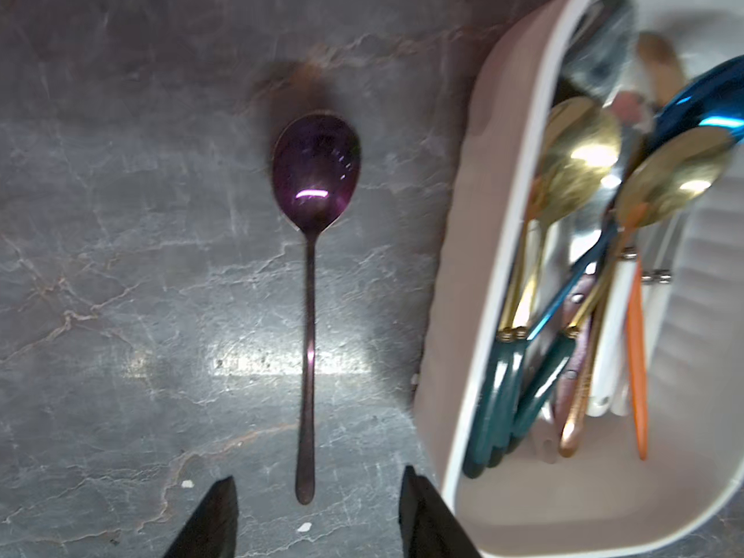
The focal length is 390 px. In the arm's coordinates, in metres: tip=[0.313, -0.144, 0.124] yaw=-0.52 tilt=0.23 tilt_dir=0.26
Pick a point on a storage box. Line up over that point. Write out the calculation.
Storage box: at (732, 413)
Spot straight below the gripper: (286, 312)
Offset right in the picture ≈ 0.220 m
Offset up in the picture ≈ -0.047 m
Picture right, in the arm's axes = (cos(yaw), sin(yaw)) = (cos(-0.52), sin(-0.52)) = (0.868, -0.497)
Picture up, in the arm's axes = (-sin(yaw), cos(yaw)) = (0.497, 0.868)
Move = offset right × picture right + offset up × picture up = 0.220 × (0.868, -0.497) + (-0.047) × (0.497, 0.868) = (0.168, -0.150) m
New position = tip + move = (0.313, -0.144) + (0.168, -0.150) = (0.481, -0.294) m
Distance to move = √(0.168² + (-0.150)²) = 0.225 m
Already lined up (within 0.02 m)? 0.225 ≥ 0.02, so no
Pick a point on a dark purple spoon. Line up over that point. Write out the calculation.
Dark purple spoon: at (313, 184)
Spot straight below the gripper: (286, 312)
Offset right in the picture ≈ 0.012 m
Offset up in the picture ≈ 0.061 m
Picture right, in the arm's axes = (cos(yaw), sin(yaw)) = (cos(-0.52), sin(-0.52)) = (0.868, -0.497)
Picture up, in the arm's axes = (-sin(yaw), cos(yaw)) = (0.497, 0.868)
Move = offset right × picture right + offset up × picture up = 0.012 × (0.868, -0.497) + 0.061 × (0.497, 0.868) = (0.041, 0.047) m
New position = tip + move = (0.313, -0.144) + (0.041, 0.047) = (0.354, -0.097) m
Distance to move = √(0.041² + 0.047²) = 0.062 m
Already lined up (within 0.02 m)? 0.062 ≥ 0.02, so no
